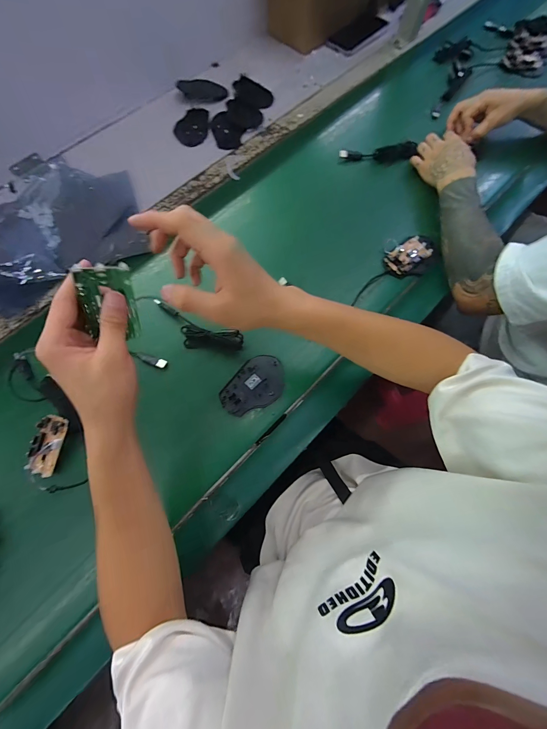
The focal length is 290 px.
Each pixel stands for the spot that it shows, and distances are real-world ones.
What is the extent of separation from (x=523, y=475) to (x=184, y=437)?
414mm

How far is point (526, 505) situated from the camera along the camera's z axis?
214mm

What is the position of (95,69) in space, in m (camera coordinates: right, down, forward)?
(-0.433, -0.719, 0.717)

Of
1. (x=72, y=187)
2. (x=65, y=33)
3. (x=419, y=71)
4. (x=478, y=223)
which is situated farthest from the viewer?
(x=419, y=71)

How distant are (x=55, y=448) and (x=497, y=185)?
965 mm

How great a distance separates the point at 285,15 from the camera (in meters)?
0.695

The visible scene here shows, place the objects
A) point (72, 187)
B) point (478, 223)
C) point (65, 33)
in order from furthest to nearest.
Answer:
point (65, 33), point (72, 187), point (478, 223)

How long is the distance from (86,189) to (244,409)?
53.9 centimetres

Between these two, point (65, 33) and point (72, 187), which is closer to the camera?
point (72, 187)

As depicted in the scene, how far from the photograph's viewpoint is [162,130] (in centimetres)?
64.4

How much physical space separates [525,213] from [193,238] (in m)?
0.939

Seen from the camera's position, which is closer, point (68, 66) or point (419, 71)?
point (68, 66)

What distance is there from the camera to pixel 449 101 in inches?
27.25

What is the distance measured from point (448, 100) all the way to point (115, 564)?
107.7 centimetres

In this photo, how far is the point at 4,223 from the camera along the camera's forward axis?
0.542 meters

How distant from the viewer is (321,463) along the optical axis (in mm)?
533

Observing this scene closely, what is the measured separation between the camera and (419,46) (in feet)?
2.566

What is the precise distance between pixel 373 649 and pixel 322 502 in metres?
0.278

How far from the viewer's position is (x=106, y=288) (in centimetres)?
26.2

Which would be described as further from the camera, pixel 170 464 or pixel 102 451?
pixel 170 464

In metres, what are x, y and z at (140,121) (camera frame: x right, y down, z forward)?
(-0.293, -0.538, 0.650)

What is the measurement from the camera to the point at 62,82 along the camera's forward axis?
27.39 inches

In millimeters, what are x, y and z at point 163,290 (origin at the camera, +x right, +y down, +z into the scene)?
(-100, -68, 269)
